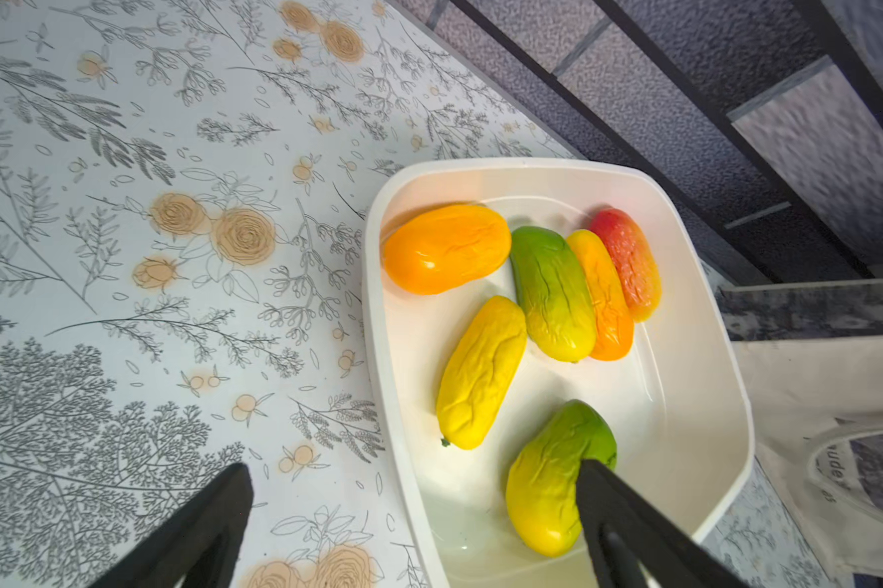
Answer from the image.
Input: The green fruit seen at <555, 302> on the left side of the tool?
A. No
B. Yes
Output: A. No
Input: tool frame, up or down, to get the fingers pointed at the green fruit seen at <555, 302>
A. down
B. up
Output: A. down
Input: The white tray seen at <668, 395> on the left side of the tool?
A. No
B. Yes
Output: A. No
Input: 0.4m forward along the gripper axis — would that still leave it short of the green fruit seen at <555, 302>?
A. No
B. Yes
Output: A. No
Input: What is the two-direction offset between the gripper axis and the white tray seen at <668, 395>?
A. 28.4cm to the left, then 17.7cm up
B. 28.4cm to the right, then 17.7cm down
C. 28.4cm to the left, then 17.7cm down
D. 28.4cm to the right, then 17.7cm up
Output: B. 28.4cm to the right, then 17.7cm down
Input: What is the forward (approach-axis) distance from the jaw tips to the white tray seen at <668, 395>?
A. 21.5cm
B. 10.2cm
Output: A. 21.5cm
